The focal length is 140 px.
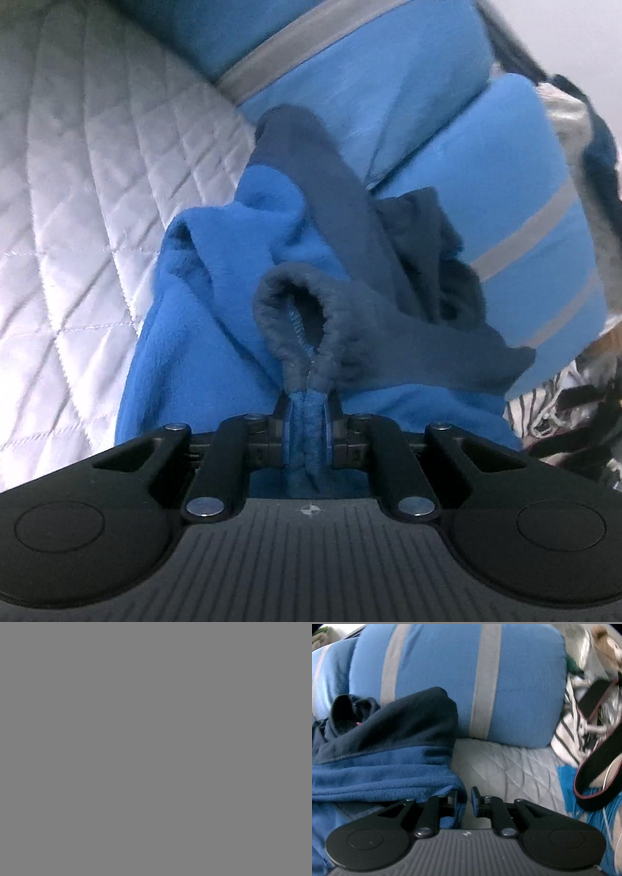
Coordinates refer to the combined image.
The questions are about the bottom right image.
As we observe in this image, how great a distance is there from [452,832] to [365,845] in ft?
0.125

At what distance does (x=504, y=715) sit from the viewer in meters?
0.280

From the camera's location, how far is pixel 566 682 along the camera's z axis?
240 mm

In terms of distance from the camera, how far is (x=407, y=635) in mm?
227

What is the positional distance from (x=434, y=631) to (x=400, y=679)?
133mm

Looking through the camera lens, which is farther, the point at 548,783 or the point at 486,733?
the point at 486,733

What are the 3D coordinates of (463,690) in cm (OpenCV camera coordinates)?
(-0.5, -12.5, 26.6)

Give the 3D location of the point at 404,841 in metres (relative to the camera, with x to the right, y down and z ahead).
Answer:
(-0.025, 0.035, 0.046)

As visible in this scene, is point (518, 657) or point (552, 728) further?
point (552, 728)

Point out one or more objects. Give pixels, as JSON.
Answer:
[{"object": "dark fleece", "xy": [399, 724]}]

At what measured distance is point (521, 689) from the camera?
252 mm

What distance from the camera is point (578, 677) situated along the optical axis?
0.240m

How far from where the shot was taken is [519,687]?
25.0 centimetres

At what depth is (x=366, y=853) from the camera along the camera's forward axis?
0.109 ft

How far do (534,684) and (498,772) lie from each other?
190mm

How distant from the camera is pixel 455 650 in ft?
0.772

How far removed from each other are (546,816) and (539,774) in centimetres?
21.6
